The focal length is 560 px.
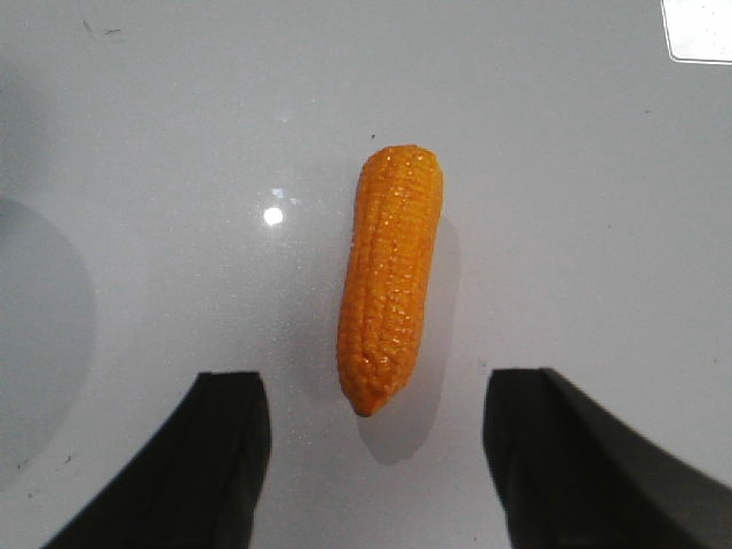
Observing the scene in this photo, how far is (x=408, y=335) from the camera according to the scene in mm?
241

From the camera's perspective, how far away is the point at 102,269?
30.7 centimetres

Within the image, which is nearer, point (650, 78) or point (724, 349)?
point (724, 349)

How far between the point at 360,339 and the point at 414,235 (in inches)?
2.20

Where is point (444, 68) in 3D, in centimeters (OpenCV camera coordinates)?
(5.3, -12.4, 36.2)

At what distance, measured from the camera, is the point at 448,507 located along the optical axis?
0.820ft

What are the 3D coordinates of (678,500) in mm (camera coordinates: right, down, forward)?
(40, 30, 72)

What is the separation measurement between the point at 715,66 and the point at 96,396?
1.322 ft

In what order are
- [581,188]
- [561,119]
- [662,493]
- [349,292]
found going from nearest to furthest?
1. [662,493]
2. [349,292]
3. [581,188]
4. [561,119]

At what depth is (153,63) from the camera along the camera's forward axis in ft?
1.23

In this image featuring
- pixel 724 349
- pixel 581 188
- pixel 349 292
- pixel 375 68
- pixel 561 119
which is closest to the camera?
pixel 349 292

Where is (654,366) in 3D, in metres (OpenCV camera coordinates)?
(0.141, 0.051, 0.273)

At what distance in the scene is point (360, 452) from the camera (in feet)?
0.86

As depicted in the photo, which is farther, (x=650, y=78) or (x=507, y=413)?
(x=650, y=78)

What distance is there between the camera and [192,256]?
30.9 cm

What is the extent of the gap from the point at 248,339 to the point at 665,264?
0.718 feet

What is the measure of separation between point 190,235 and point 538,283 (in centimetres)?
19.1

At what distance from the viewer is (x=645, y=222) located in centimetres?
30.7

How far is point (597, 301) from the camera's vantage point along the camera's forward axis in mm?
288

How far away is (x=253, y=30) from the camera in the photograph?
384mm

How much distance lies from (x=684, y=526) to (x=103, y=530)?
7.2 centimetres

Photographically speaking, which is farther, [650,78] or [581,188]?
[650,78]

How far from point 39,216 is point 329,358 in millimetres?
188
